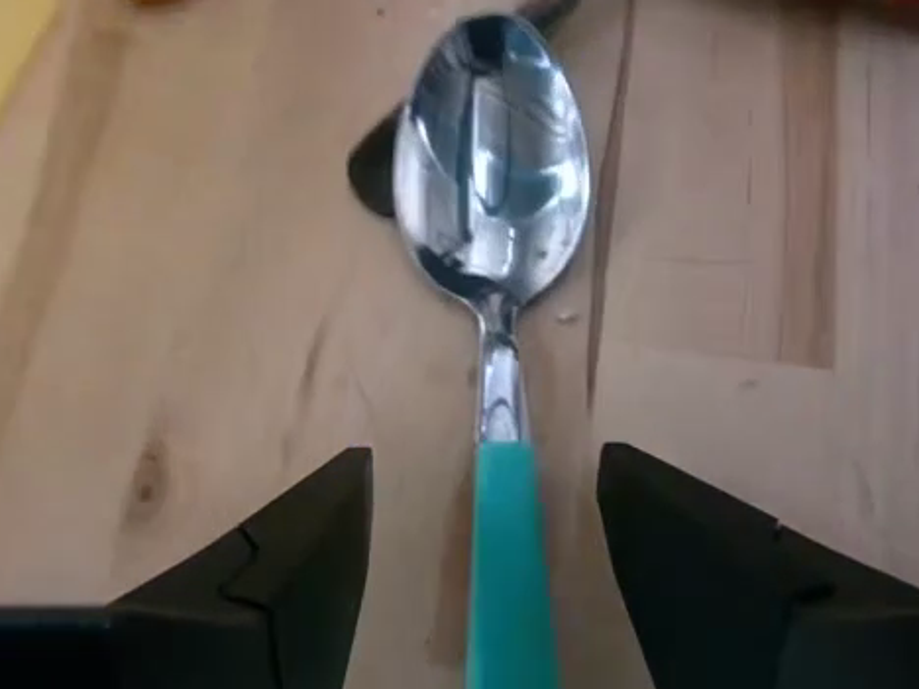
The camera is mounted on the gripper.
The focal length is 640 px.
The TCP, moving up or down in the tool frame to center on the metal spoon located at <491, 158>, needs to go 50 millimetres up.
The approach-axis offset between the TCP and the metal spoon located at <491, 158> is 28 millimetres.
